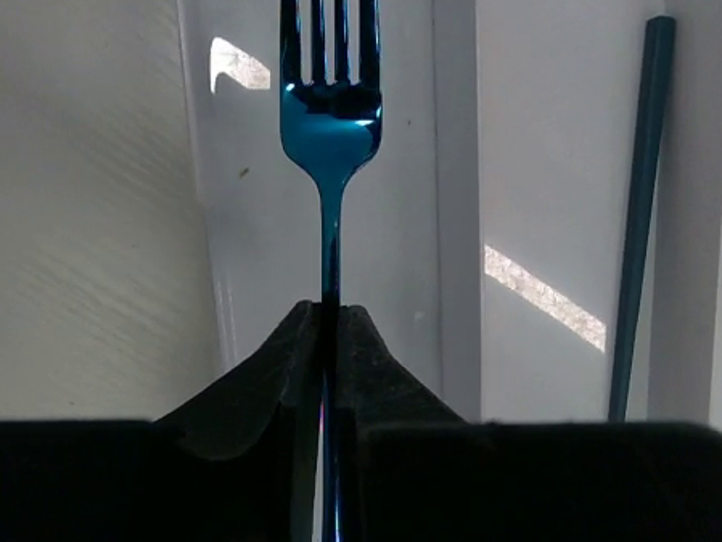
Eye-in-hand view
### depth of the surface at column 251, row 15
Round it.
18cm.

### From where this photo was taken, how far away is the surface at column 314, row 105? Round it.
13cm.

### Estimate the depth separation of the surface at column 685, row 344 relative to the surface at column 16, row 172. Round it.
4cm.

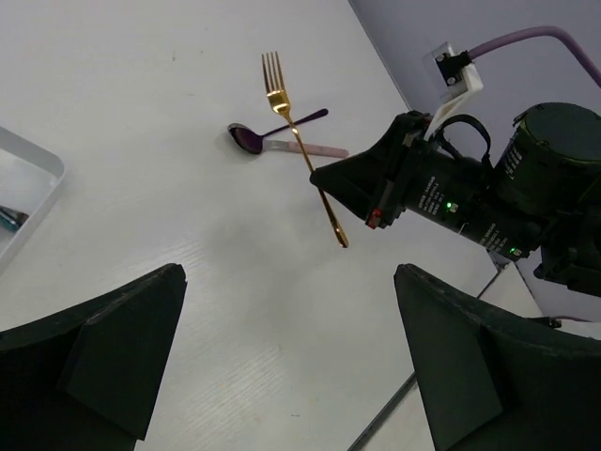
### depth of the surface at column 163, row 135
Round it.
41cm.

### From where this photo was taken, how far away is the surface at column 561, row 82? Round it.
61cm.

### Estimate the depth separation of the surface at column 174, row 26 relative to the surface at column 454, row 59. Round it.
20cm.

